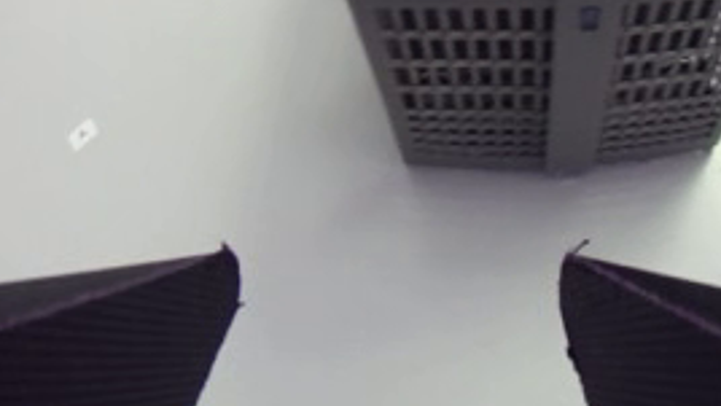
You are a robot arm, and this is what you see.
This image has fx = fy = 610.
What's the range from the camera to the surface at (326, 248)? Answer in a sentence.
That's 10.4 inches.

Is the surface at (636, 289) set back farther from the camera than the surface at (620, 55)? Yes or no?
No.

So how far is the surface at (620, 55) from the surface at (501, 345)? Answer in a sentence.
That's roughly 4.6 inches.

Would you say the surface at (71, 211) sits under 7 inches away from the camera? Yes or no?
No.

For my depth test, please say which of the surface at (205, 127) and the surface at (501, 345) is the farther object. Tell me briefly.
The surface at (205, 127), by depth.

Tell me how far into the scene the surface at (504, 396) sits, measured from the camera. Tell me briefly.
Looks like 8.7 inches.

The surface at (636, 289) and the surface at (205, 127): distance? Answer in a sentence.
It comes to 10.4 inches.

